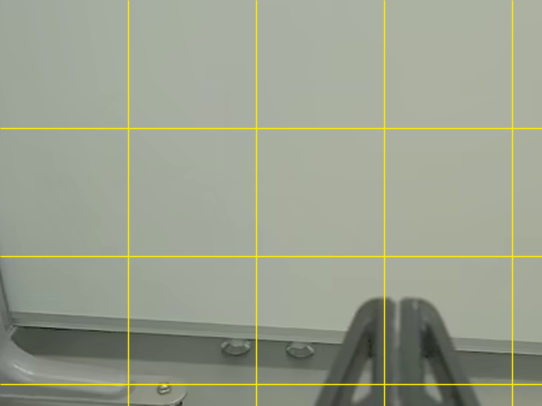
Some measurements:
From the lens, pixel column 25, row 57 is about 67.6 cm away.
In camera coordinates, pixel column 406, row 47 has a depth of 64.5 cm.
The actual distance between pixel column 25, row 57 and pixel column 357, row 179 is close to 34.0 cm.
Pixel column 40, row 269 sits 77.6 cm from the camera.
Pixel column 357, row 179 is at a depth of 70.4 cm.
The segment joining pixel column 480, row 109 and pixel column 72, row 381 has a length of 50.2 cm.
